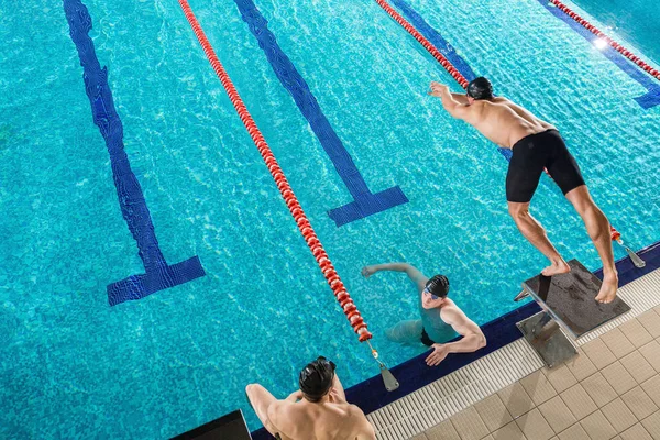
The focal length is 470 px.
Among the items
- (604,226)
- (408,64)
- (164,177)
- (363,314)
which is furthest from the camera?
(408,64)

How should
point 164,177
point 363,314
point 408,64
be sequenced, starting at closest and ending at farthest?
point 363,314
point 164,177
point 408,64

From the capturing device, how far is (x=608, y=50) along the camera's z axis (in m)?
5.74

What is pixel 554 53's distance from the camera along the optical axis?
18.4ft

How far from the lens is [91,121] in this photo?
4691 millimetres

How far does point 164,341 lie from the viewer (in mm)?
3406

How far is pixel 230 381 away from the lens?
3.25 meters

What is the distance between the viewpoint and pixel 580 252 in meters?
4.02

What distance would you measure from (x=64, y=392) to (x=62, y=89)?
3.26 meters

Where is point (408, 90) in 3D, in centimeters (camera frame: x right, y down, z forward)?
(86, -141, 511)

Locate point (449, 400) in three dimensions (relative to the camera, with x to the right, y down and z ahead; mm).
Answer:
(765, 1159, 3006)

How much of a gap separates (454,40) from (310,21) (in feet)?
5.88

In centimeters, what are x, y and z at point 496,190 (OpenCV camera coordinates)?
(155, -27, 435)

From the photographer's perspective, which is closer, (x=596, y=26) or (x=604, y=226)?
(x=604, y=226)

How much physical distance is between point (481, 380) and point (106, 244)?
3.07m

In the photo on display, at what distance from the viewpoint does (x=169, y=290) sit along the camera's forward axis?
3.65 m

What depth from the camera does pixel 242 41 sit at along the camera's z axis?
5.56 m

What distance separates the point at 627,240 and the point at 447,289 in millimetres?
2326

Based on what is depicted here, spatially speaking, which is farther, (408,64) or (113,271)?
(408,64)

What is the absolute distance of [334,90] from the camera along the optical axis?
5.10 m

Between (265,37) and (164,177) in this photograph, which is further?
(265,37)

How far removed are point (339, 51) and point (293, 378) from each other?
3810 millimetres

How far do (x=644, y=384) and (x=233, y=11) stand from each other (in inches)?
225
